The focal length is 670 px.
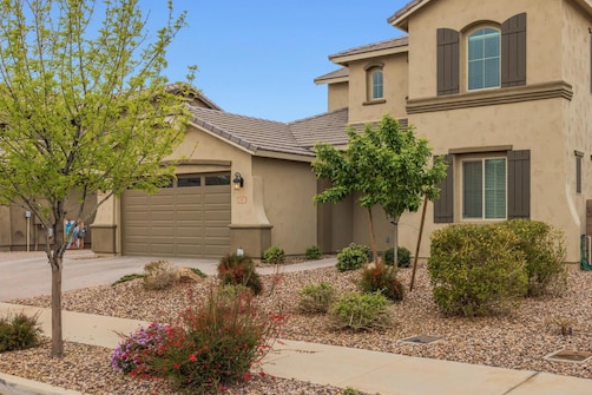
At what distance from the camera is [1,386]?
759cm

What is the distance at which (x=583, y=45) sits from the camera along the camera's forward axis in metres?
17.3

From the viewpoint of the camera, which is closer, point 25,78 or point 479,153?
point 25,78

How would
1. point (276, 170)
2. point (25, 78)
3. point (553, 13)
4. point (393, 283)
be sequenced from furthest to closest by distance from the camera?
point (276, 170)
point (553, 13)
point (393, 283)
point (25, 78)

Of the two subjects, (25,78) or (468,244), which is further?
(468,244)

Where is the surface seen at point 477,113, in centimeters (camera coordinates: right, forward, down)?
(472, 1728, -218)

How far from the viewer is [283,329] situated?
1018cm

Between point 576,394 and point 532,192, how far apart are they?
1064cm

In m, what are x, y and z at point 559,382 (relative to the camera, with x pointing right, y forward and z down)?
(2.76, 6.90, 1.94)

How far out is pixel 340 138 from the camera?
2188 cm

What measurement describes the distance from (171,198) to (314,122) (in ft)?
20.8

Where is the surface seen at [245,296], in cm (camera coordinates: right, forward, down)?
(-56, 754, 112)

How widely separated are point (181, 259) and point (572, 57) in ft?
41.4

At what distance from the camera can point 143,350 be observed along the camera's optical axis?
752 centimetres

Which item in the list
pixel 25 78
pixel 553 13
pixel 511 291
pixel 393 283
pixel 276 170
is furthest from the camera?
pixel 276 170

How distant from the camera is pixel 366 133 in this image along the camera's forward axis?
13.2 m

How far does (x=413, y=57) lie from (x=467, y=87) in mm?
1871

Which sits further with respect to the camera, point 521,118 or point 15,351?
point 521,118

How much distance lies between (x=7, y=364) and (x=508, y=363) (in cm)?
607

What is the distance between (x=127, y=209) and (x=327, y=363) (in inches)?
629

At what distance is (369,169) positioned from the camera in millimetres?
12625

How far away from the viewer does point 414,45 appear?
1856 cm

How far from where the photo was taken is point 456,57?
1759 cm
